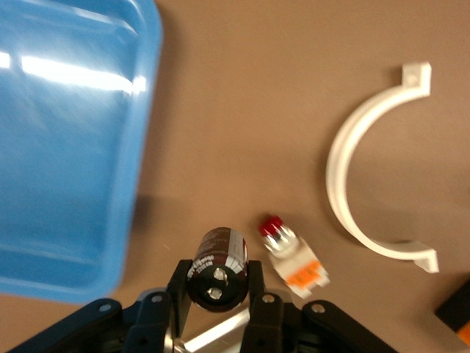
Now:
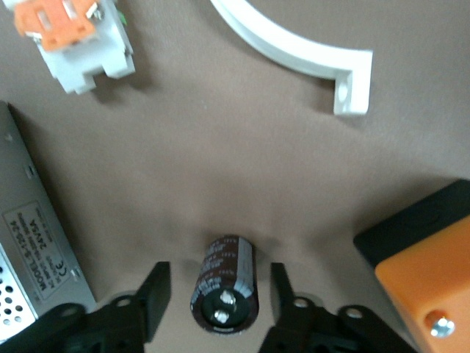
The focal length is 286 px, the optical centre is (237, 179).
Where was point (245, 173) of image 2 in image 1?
[375, 299]
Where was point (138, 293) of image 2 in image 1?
on the gripper
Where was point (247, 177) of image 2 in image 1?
[377, 300]
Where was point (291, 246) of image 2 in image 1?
[403, 324]
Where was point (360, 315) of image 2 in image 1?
on the gripper
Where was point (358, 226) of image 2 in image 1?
[433, 306]
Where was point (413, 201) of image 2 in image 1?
[457, 287]
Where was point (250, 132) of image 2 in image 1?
[374, 280]
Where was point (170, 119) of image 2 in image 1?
[336, 286]
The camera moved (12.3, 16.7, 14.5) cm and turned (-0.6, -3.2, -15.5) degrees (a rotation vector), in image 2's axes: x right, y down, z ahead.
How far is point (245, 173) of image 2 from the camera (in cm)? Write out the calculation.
Match in image 1: (375, 299)
Lens distortion: small
With the camera's turn undone = (375, 299) rotated by (0.6, 3.2, 15.5) degrees = (356, 334)
Shift in y = 334 - 173 = 161 px
Pixels from centre = 334 - 179 = 155 px
Depth = (focal length × move down - pixels from centre × move ahead) / shift = (286 × 16.7 - 155 × 14.5) / 161 = (4776.2 - 2247.5) / 161 = 2528.7 / 161 = 15.7 cm
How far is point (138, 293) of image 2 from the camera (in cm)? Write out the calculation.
Match in image 1: it moves with the camera, so can't triangulate
Estimated depth ≈ 12.3 cm
